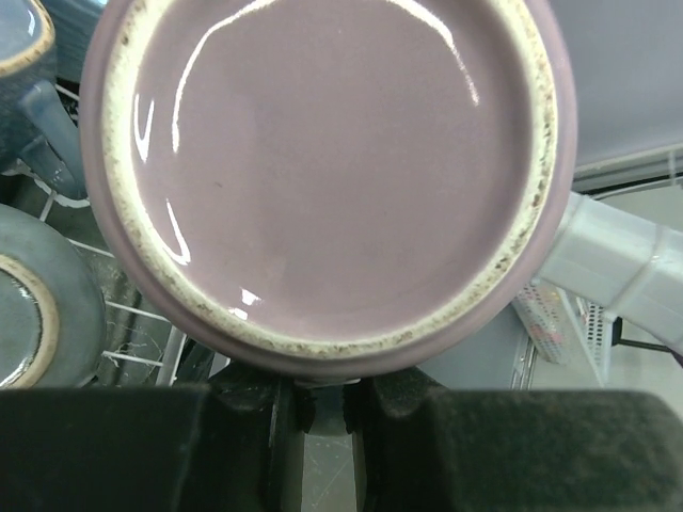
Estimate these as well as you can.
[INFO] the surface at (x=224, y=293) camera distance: 7.7 centimetres
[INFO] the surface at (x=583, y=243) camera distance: 26.0 centimetres
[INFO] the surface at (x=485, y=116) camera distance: 7.4 centimetres
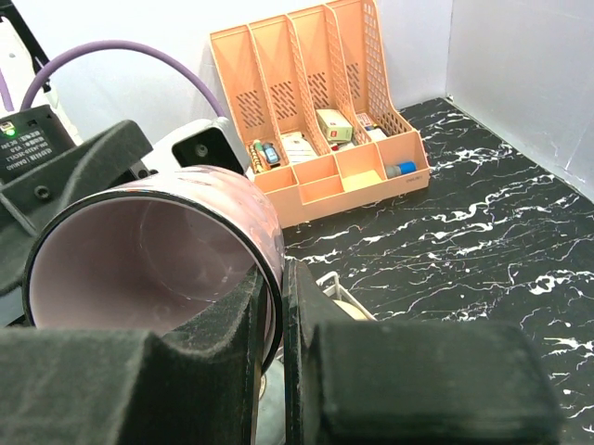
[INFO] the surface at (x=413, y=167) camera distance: 70.2 centimetres
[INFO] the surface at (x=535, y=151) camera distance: 69.9 centimetres
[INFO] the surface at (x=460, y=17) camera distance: 80.9 centimetres
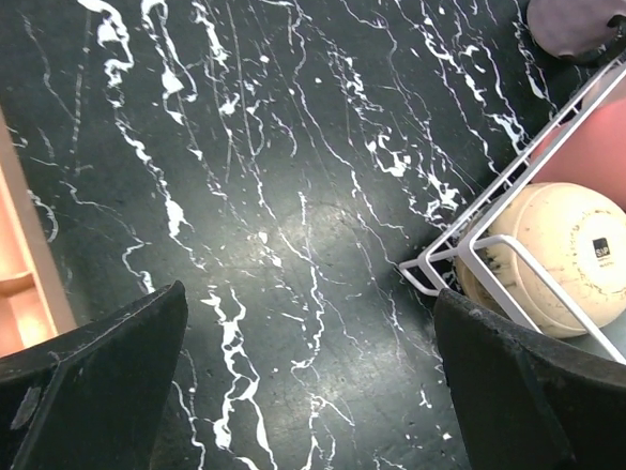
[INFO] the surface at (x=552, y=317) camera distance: 24.3 centimetres
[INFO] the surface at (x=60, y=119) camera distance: 31.1 centimetres
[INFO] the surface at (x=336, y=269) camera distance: 33.8 centimetres
